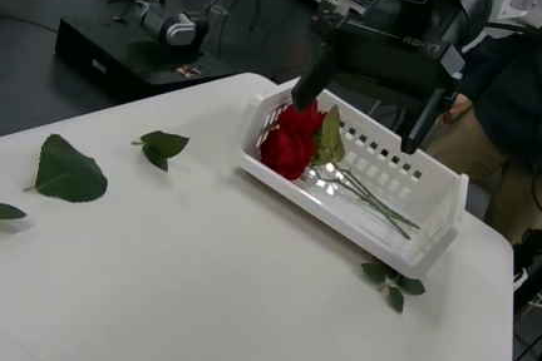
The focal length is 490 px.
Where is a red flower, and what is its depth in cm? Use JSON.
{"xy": [289, 154], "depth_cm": 79.1}
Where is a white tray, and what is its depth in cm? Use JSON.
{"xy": [363, 149], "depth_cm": 95.0}
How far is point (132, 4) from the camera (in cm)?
336.4
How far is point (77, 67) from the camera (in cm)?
233.8
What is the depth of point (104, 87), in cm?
229.9
